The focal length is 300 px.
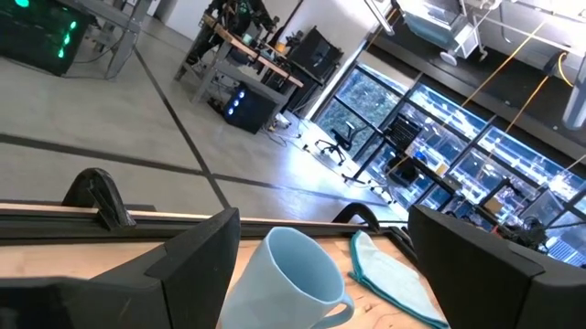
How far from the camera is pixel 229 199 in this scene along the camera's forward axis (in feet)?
7.45

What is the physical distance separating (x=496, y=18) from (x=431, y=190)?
263.4 centimetres

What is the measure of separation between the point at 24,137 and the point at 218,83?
239.0 centimetres

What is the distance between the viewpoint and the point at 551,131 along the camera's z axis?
4125 millimetres

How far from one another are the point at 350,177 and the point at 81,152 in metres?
3.96

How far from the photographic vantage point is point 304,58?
4.65 m

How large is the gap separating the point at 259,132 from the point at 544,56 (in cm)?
411.1

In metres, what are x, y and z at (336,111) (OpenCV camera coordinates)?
(0.799, -1.123, 5.868)

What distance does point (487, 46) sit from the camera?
15.712 ft

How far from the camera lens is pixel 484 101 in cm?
464.3

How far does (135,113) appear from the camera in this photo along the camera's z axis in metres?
2.44

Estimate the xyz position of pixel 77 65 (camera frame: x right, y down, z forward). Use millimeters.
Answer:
(-1844, -866, 2473)

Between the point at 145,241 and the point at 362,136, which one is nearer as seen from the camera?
the point at 145,241

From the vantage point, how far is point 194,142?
2695mm

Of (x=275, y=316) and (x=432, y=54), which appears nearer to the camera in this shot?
(x=275, y=316)

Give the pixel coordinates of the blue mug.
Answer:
(288, 278)

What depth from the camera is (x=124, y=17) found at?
2360 mm

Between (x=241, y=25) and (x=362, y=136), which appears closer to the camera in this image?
(x=241, y=25)
